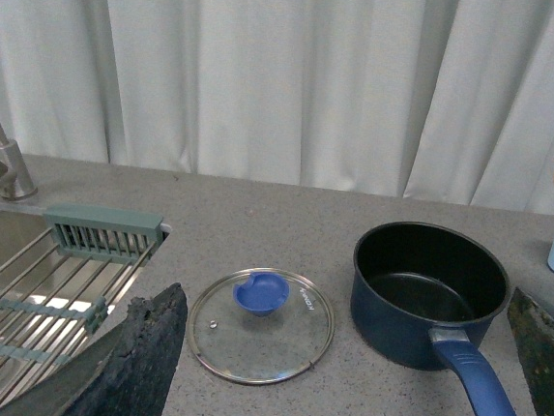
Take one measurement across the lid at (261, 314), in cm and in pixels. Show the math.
Real span ≈ 12.6 cm
Opposite edges: (261, 268), (261, 383)
Apparent span = 383 - 268 = 115 px
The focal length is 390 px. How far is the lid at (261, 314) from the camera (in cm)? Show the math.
Distance from the camera = focal length × real span / apparent span = 390 × 12.6 / 115 = 42.7 cm
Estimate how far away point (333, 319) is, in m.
0.46
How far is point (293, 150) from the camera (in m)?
0.70
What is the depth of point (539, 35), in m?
0.55
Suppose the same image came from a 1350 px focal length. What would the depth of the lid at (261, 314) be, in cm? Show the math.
Distance from the camera = focal length × real span / apparent span = 1350 × 12.6 / 115 = 147.9 cm
